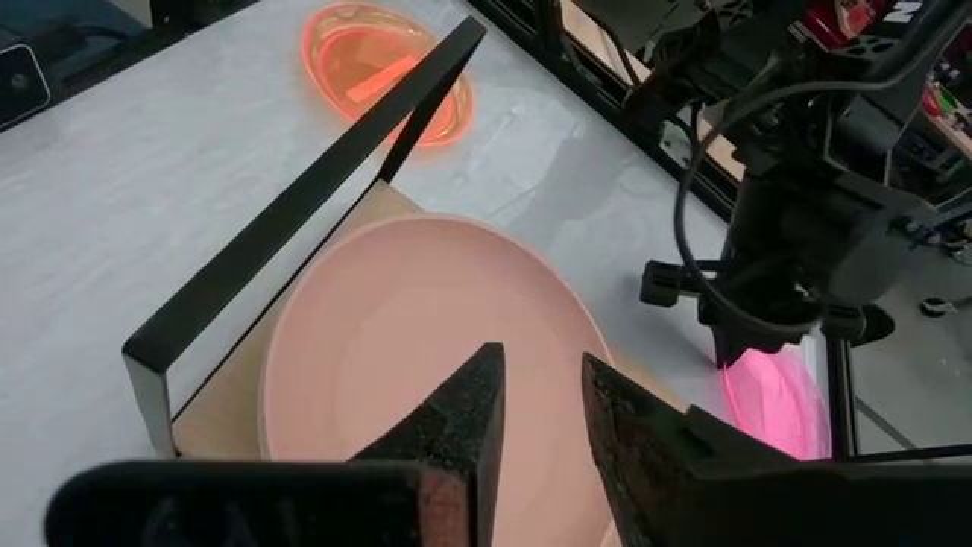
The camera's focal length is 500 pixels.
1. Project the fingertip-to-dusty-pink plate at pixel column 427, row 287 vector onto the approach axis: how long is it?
155 millimetres
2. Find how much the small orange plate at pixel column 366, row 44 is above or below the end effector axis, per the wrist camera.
96 millimetres up
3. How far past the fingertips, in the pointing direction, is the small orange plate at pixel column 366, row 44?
383 millimetres
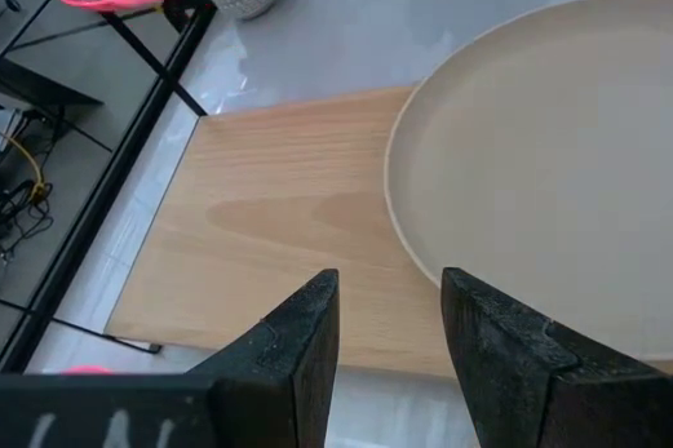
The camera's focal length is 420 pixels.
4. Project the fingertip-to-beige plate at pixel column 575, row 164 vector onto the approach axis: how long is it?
120 millimetres
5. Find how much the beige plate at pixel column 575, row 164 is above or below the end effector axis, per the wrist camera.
8 millimetres up
